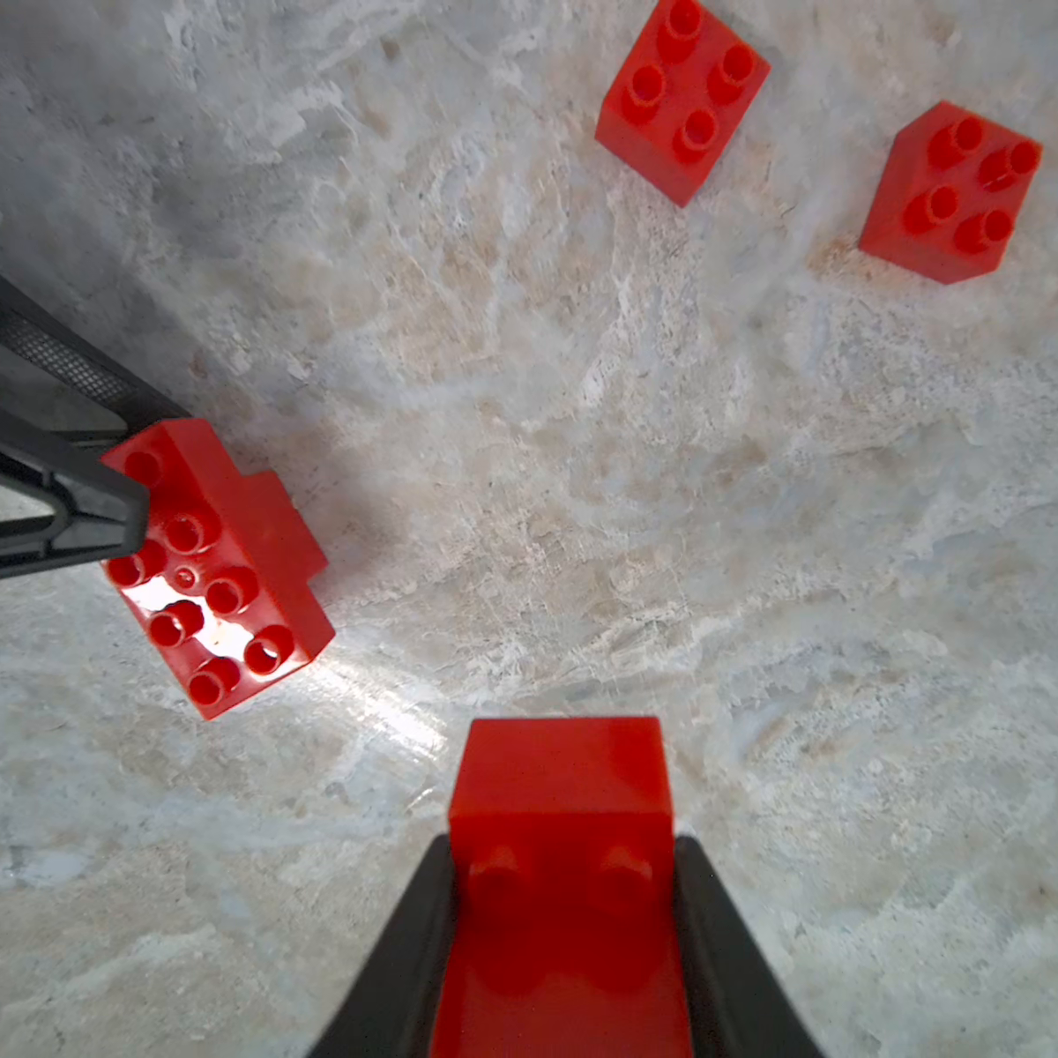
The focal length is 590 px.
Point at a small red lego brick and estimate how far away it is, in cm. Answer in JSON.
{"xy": [960, 167], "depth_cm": 15.8}
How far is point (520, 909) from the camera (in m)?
0.08
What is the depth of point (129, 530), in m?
0.13
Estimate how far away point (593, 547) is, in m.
0.19
